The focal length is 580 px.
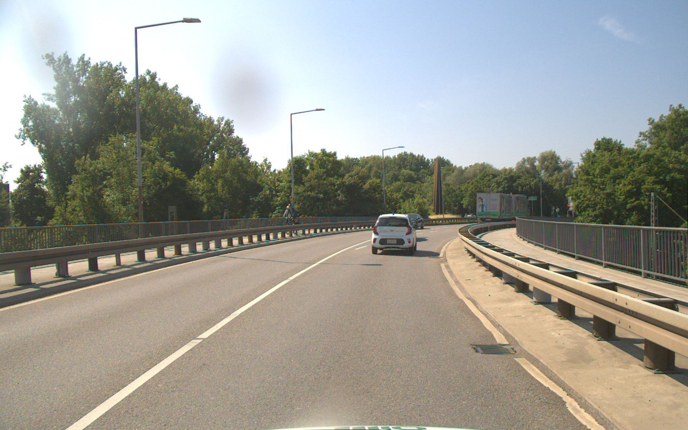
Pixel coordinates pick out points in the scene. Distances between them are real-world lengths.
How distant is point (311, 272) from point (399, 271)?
2.29m

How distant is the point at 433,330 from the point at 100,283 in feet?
25.2

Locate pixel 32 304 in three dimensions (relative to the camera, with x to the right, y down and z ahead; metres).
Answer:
(-4.98, 1.40, 9.09)

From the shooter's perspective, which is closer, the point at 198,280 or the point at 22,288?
the point at 22,288

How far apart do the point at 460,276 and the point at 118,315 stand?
311 inches

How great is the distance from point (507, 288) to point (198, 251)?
1249 centimetres

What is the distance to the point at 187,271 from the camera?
1459 cm

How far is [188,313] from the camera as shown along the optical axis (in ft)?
28.5

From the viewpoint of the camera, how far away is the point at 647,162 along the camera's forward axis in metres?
75.1

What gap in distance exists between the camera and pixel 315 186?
65913 mm

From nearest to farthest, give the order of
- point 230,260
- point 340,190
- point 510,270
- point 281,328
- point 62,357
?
1. point 62,357
2. point 281,328
3. point 510,270
4. point 230,260
5. point 340,190

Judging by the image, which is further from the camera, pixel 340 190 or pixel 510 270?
pixel 340 190

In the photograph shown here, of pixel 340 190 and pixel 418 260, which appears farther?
pixel 340 190

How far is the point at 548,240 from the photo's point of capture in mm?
20723

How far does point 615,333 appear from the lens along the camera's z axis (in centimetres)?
650

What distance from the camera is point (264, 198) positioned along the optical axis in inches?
2866

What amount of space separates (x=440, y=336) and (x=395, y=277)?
6526 mm

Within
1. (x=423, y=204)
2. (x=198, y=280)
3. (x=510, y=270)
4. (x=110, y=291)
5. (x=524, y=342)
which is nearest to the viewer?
(x=524, y=342)

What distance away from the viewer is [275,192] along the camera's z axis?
71896 millimetres

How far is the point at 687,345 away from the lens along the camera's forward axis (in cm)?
428

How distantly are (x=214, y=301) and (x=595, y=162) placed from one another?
257 feet

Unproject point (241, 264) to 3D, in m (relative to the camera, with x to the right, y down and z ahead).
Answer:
(-3.12, 1.44, 16.66)

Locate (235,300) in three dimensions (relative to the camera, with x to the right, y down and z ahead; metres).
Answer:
(-1.95, 1.44, 9.89)
